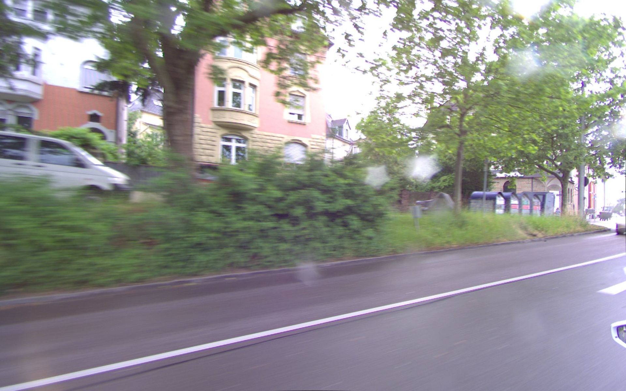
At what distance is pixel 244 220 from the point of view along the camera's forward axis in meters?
6.73

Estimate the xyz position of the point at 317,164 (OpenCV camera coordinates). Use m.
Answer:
(0.05, -0.86, 8.50)

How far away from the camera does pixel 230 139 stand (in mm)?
25634

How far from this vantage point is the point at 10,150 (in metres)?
9.20

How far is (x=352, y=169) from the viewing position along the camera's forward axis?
854 cm

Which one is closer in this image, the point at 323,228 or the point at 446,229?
the point at 323,228

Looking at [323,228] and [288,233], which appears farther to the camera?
[323,228]

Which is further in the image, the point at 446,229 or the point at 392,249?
the point at 446,229

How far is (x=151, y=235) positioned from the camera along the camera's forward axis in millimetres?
5798

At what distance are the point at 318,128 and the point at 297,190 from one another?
1748cm

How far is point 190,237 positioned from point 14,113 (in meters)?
20.1

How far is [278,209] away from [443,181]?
21.1 metres

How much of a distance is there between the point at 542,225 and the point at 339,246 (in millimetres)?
12174

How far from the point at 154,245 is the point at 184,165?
208cm

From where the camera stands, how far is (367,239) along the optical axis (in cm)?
876

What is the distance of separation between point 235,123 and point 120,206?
13750 millimetres

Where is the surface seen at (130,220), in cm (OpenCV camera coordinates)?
(-349, 41, 605)

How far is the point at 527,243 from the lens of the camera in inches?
469

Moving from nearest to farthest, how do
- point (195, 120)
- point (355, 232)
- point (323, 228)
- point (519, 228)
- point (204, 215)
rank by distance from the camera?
point (204, 215) < point (323, 228) < point (355, 232) < point (519, 228) < point (195, 120)

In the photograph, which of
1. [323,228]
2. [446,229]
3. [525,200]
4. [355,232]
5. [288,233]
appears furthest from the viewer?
[525,200]

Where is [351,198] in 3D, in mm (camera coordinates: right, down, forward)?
(996, 21, 8741)

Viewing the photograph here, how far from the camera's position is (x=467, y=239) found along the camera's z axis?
11.3 metres

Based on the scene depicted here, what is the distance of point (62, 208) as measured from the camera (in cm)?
529
